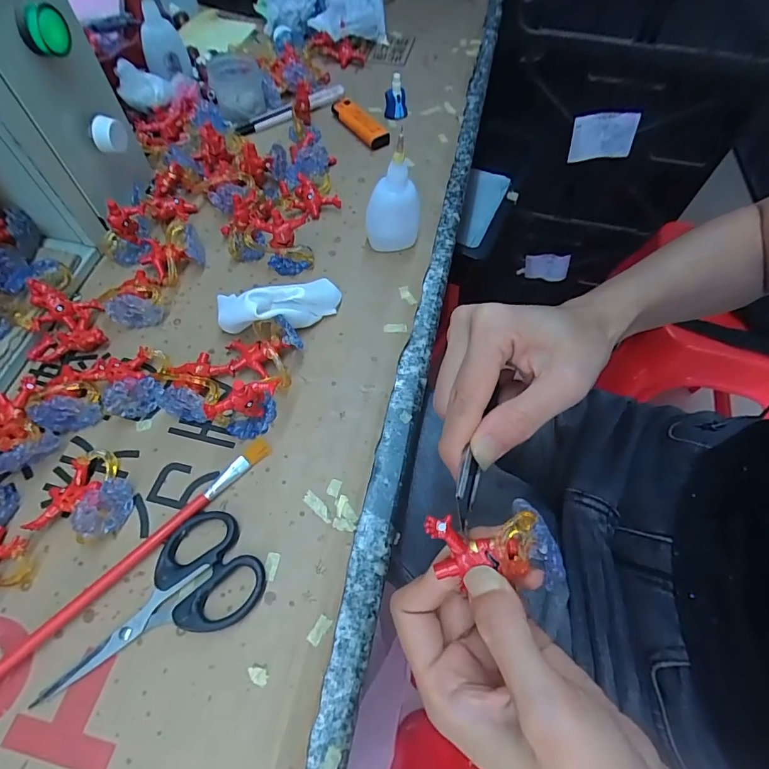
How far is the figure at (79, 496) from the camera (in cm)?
27.5
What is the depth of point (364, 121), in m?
0.457
